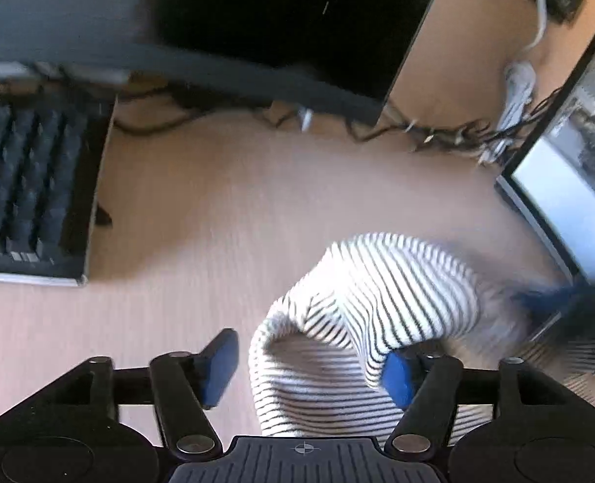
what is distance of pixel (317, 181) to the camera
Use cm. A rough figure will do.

32

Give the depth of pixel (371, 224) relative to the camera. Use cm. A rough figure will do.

31

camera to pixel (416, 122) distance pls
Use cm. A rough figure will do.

49

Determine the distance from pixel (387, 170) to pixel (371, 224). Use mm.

109

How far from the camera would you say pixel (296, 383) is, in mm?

166

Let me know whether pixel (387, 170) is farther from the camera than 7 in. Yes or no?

Yes.

